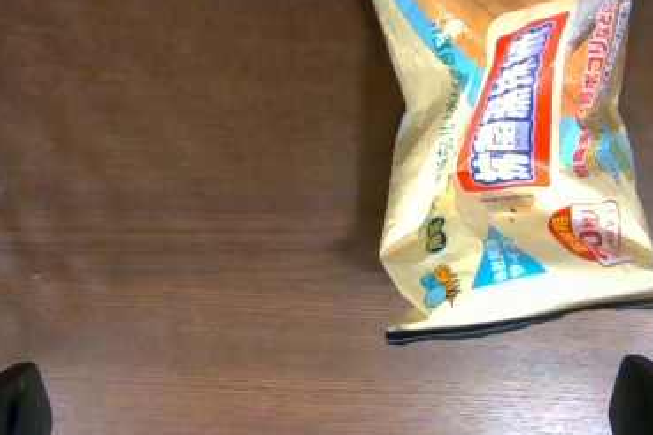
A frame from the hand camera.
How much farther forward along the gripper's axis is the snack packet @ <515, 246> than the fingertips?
The snack packet @ <515, 246> is 5.7 in ahead.
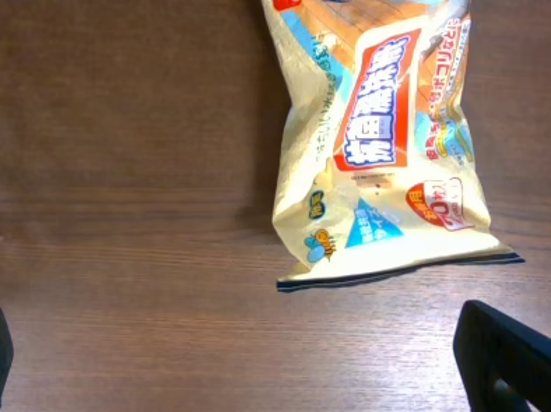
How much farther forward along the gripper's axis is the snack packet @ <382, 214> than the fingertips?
The snack packet @ <382, 214> is 5.8 in ahead.
